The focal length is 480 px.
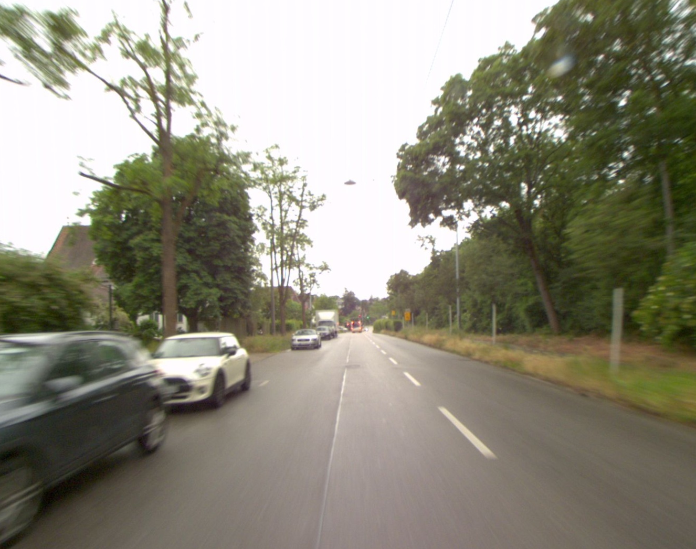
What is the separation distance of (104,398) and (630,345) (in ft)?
70.7

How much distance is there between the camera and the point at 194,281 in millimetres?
29988

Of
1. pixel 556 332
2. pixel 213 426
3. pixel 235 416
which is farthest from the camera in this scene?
pixel 556 332

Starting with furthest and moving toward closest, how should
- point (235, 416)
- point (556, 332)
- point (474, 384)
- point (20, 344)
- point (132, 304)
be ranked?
point (132, 304), point (556, 332), point (20, 344), point (474, 384), point (235, 416)

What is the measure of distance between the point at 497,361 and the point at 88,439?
14547 millimetres

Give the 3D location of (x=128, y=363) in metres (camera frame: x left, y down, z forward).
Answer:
(2.67, 1.10, 5.76)

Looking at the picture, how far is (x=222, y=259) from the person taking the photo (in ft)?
120

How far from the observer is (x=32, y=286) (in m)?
13.8

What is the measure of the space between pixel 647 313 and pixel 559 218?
29734 millimetres

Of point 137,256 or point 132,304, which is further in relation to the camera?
point 132,304

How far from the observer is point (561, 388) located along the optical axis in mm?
10932

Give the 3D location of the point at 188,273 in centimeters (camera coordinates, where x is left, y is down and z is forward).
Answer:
(1009, 2, 3050)

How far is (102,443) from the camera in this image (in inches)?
181

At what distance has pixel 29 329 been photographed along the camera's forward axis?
13.5 meters

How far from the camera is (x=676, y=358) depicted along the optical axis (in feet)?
51.4

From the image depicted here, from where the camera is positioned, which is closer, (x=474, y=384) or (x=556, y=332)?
(x=474, y=384)

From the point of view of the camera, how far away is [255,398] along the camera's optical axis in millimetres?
10641

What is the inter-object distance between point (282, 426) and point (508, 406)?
169 inches

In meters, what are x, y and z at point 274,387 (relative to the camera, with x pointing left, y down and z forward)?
(1.96, 3.02, 12.44)

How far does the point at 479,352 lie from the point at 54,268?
15150mm

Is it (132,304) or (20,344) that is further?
(132,304)

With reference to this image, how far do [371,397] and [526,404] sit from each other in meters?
3.14

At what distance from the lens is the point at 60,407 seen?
401 centimetres
